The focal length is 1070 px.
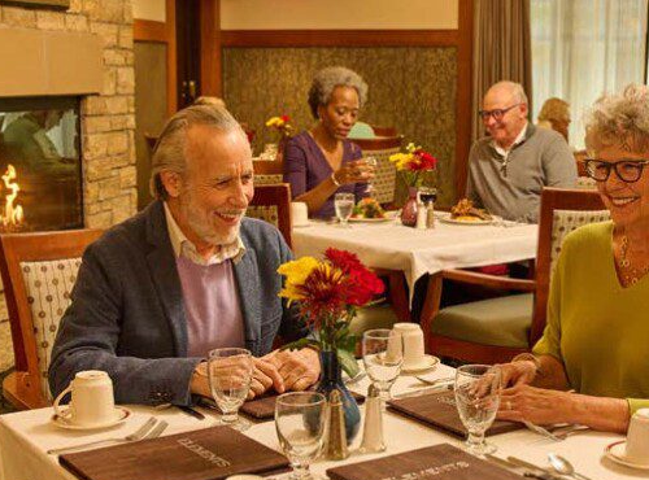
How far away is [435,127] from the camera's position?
31.9ft

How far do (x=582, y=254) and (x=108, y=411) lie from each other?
3.45ft

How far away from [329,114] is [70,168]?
4.93ft

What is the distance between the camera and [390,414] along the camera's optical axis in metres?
2.02

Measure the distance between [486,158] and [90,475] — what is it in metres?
3.64

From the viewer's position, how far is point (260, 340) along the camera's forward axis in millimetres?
2457

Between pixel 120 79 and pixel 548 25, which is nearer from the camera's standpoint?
pixel 120 79

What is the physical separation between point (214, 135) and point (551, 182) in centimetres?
288

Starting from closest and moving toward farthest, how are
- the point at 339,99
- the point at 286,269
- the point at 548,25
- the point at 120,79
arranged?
1. the point at 286,269
2. the point at 339,99
3. the point at 120,79
4. the point at 548,25

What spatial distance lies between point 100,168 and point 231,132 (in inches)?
146

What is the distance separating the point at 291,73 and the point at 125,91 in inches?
152

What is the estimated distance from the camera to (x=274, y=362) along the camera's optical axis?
2.14m

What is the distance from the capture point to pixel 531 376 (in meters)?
2.20

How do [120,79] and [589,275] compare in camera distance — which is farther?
[120,79]

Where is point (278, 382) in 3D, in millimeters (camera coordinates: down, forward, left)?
(279, 2090, 90)

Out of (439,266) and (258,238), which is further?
(439,266)

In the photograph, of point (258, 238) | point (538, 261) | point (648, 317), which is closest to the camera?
point (648, 317)

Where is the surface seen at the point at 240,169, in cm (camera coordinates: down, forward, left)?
(-15, 235, 18)

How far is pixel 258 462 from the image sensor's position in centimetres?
173

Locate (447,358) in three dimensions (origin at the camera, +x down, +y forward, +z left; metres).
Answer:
(0.47, 4.22, -0.49)

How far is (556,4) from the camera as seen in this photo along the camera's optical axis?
32.4 feet

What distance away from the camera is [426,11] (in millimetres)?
9612

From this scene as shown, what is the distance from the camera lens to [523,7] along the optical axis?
957 centimetres
